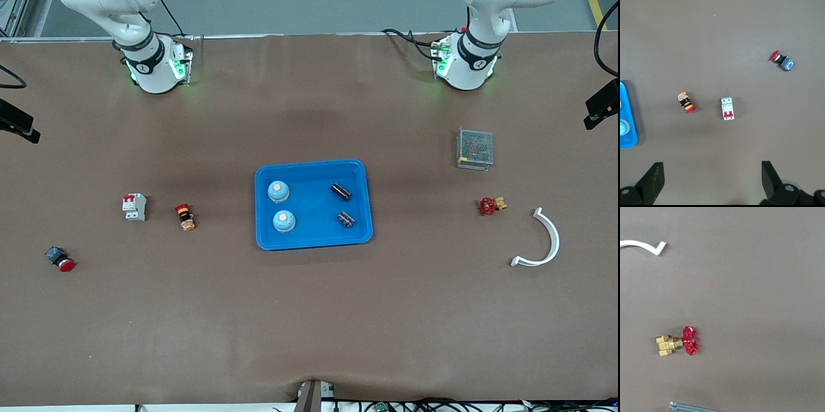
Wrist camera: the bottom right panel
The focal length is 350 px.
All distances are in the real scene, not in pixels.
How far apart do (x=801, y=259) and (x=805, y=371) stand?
20.7cm

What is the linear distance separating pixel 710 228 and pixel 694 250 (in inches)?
1.93

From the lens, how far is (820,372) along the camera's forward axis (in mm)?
662

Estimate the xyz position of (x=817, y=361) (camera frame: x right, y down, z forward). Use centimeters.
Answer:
(17.4, 9.6, 66.0)

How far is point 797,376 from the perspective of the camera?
2.166 feet

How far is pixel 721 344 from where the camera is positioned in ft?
2.12

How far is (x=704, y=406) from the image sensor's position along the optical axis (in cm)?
65.2

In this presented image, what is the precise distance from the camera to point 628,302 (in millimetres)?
626

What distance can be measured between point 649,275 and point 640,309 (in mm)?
64

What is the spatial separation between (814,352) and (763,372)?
0.10 m

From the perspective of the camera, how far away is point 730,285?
63.8 cm

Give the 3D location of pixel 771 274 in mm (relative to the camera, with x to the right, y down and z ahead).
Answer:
(85, -63, 642)

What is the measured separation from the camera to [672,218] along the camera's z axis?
62.2 centimetres

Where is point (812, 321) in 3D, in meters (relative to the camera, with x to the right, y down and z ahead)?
(0.161, 0.022, 0.654)

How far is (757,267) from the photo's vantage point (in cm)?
63.9

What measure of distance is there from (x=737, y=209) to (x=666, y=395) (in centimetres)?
36.7

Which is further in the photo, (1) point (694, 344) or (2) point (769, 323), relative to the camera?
(2) point (769, 323)

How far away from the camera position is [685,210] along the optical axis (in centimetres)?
62.2

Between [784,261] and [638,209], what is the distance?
279 mm

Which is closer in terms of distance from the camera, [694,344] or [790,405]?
[694,344]

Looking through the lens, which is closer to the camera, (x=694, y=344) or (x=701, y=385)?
(x=694, y=344)
